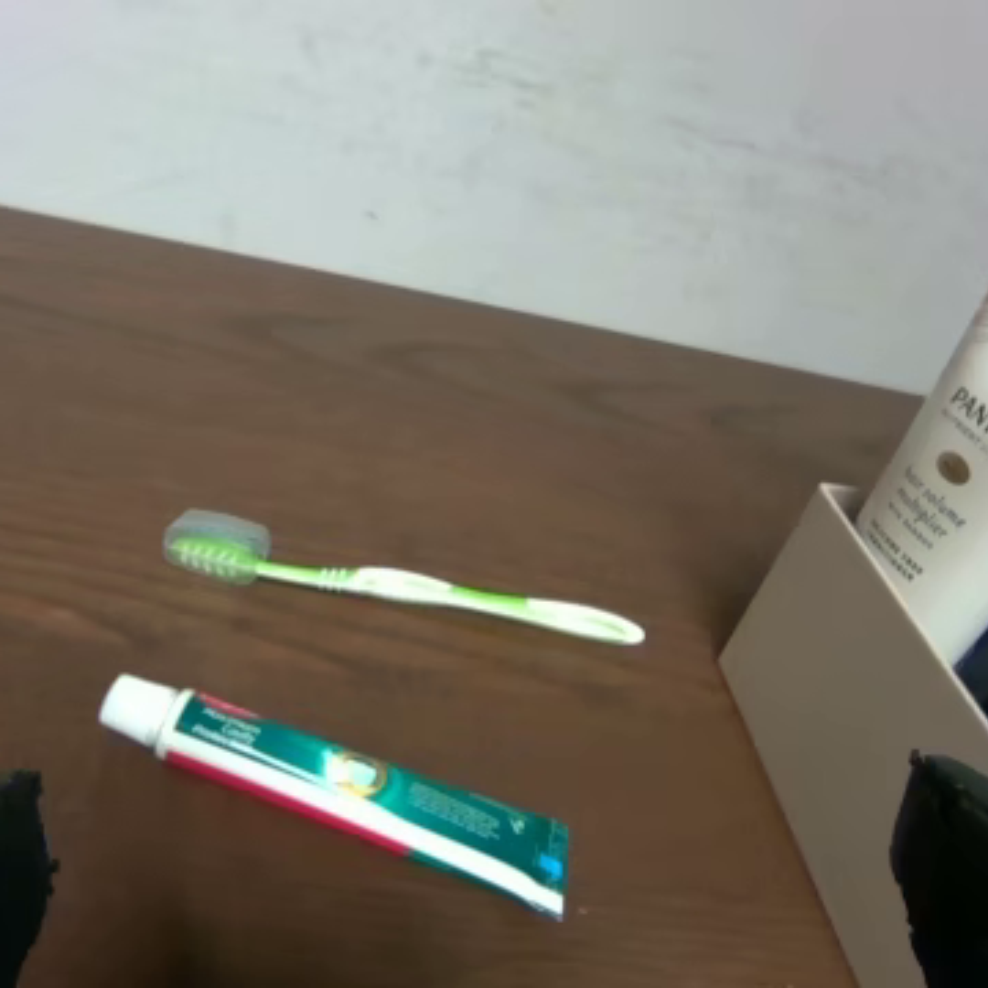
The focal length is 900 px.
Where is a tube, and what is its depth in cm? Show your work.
Pixel: (437, 824)
Edge pixels: (110, 691), (564, 872)
Size in the image = √((564 - 110)² + (872 - 691)²) = 489 px
True size ≈ 14.4 cm
Distance = focal length × true size / size in the image = 900 × 14.4 / 489 = 26.5 cm
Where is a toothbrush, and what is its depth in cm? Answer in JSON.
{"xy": [218, 544], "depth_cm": 33.2}
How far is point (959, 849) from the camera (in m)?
0.083
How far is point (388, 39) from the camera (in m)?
0.503
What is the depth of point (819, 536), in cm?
30.5
